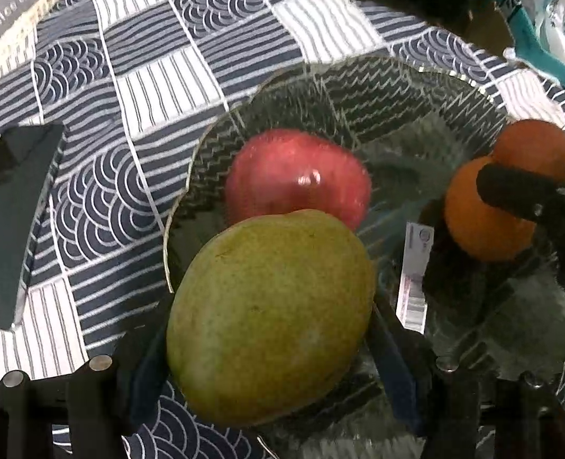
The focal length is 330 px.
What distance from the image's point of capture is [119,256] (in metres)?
0.181

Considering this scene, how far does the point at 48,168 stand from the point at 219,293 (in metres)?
0.196

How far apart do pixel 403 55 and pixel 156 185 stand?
223mm

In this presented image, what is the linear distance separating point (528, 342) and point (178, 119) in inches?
11.37

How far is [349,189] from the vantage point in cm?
14.6

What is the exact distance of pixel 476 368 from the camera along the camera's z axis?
16.8 cm

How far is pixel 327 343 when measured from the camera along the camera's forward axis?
0.083m

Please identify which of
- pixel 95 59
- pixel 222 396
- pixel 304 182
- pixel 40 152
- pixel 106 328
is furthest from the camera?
pixel 95 59

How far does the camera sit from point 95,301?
17.0 centimetres

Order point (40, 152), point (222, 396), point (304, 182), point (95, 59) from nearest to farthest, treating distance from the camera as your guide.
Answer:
point (222, 396)
point (304, 182)
point (40, 152)
point (95, 59)

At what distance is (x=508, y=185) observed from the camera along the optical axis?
11.0cm

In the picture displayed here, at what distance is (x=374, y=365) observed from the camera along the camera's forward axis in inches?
6.72

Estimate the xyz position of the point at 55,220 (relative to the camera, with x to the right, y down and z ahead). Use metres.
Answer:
(-0.154, -0.004, 0.181)

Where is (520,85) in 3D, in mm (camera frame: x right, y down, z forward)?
(222, -129, 218)

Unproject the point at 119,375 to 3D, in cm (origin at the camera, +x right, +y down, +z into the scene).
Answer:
(-4.0, 3.7, 6.8)

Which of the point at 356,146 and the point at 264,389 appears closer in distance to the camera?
the point at 264,389

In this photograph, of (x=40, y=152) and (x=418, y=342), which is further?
(x=40, y=152)

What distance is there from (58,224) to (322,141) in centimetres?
17.7

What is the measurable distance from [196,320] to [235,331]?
0.011m

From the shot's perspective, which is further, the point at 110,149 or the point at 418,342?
the point at 110,149

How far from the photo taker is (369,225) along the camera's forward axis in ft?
0.656

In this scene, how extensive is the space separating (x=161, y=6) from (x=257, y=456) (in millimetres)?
357

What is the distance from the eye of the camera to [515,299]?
17.8cm
